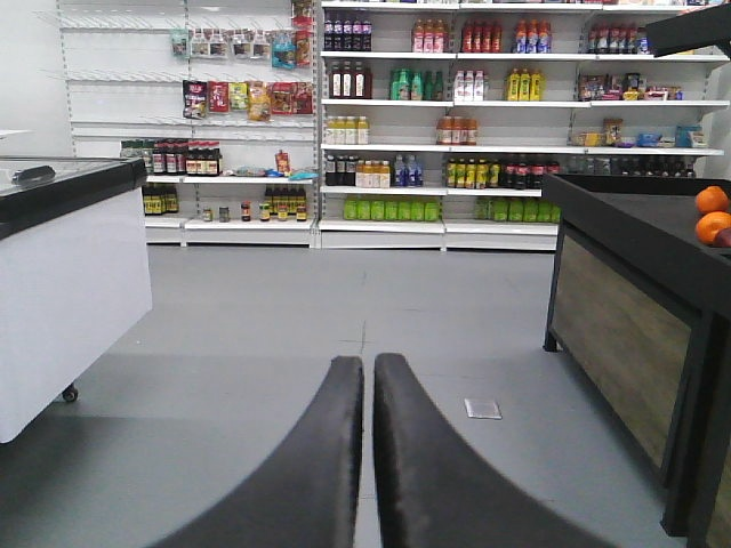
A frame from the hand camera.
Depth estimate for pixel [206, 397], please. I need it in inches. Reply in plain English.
The distance from the camera to pixel [206, 397] is 79.2 inches.

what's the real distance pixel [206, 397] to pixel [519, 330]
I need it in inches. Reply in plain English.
The straight-line distance between pixel [206, 397] and pixel [519, 330] is 56.2 inches.

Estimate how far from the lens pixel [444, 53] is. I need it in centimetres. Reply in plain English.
Looking through the camera, pixel [444, 53] is about 377.5 centimetres away.

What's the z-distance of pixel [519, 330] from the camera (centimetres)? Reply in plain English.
Relative to the camera, pixel [519, 330] sits at a depth of 262.5 centimetres.

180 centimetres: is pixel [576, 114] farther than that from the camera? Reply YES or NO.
YES.

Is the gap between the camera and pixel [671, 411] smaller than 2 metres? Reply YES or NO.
YES.

